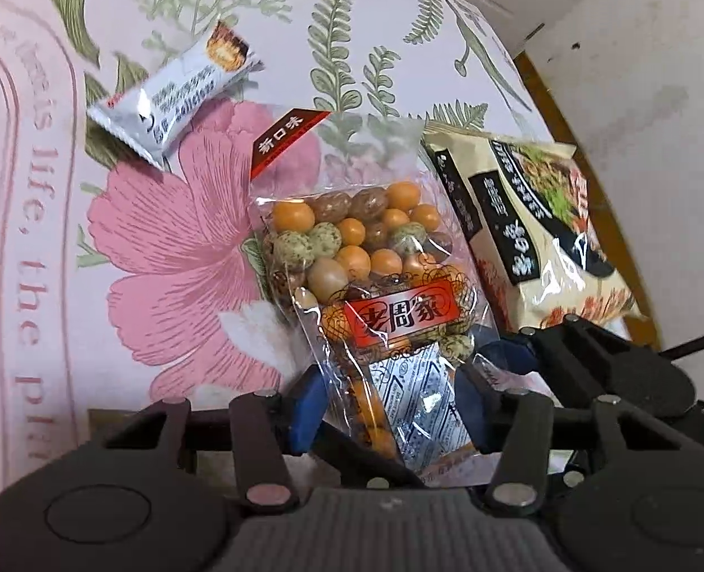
what depth is the nut bag @ (366, 277) at
(in centimetres) 17.6 cm.
how far away is the surface at (223, 156) from the surface at (558, 26)
(in centimetres) 176.0 cm.
Locate the noodle packet with one point. (540, 227)
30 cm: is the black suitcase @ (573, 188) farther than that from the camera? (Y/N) This photo doesn't show any black suitcase.
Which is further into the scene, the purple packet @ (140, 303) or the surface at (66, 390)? No purple packet in view, so I can't say.
Where in the image do you see the snack bar, and how far from the camera (in centimetres)? (176, 92), 16.6 cm
